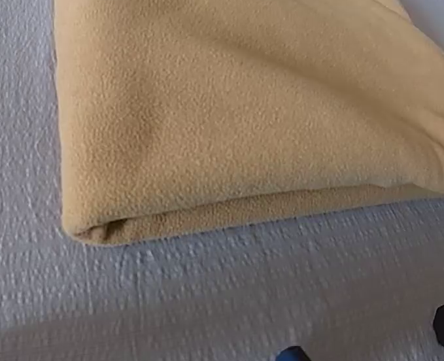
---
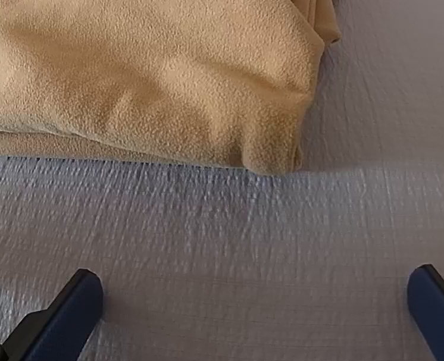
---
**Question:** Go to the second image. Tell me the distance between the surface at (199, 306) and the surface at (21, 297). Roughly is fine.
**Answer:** Approximately 70 mm.

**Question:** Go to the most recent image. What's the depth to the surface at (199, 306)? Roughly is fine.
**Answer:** Looks like 116 mm.

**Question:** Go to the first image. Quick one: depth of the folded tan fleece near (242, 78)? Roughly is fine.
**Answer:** 132 mm from the camera.

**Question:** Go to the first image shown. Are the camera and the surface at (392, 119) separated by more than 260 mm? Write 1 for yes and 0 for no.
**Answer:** 0

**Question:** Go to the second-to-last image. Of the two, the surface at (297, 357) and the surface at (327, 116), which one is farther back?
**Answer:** The surface at (327, 116).

